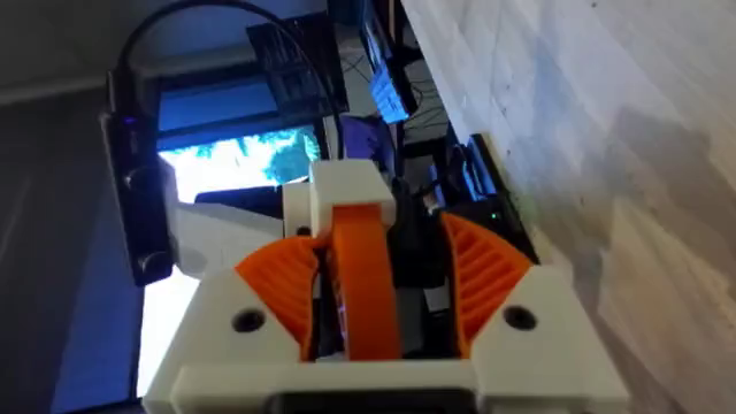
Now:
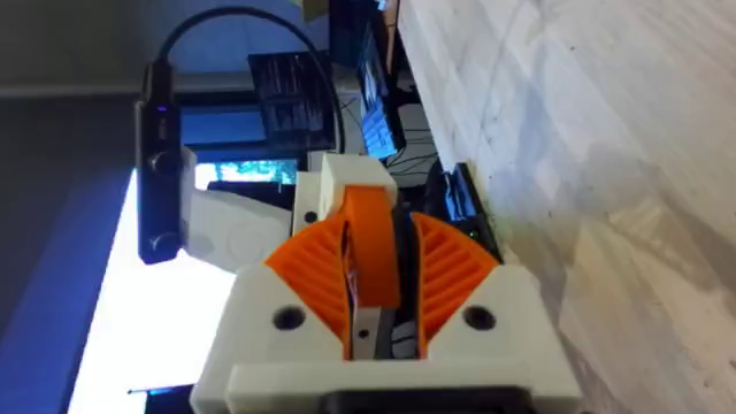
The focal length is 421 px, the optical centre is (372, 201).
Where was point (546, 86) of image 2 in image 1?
[563, 50]
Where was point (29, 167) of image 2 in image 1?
[56, 167]
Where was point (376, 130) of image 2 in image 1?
[385, 94]
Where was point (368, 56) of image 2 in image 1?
[368, 16]
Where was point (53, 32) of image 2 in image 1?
[53, 29]
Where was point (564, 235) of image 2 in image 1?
[595, 219]
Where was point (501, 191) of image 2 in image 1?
[522, 166]
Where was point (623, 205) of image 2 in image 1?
[665, 191]
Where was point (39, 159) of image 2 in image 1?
[64, 158]
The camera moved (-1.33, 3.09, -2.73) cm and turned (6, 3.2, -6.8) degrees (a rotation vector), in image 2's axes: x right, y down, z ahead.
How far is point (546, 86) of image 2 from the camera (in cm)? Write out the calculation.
Same point in image 1: (563, 50)
Lens distortion: small
Without the rotation = (563, 50) rotated by (-6, -3.2, 6.8) degrees = (543, 122)
Disparity in y = 122 - 86 = 36 px
Pixels from centre = 122 - 201 = -79 px
Depth = (focal length · move down - pixels from centre · move ahead) / disparity = (421 · 3.09 - (-79) · (-2.73)) / 36 = (1300.89 - 215.67) / 36 = 1085.22 / 36 = 30.1 cm
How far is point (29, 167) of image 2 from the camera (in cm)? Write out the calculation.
Same point in image 1: (56, 167)
Lens distortion: small
Without the rotation = (56, 167) rotated by (-6, -3.2, 6.8) degrees = (24, 171)
Disparity in x = 24 - 29 = -5 px, too small to triangulate
Estimated depth ≈ 315.4 cm
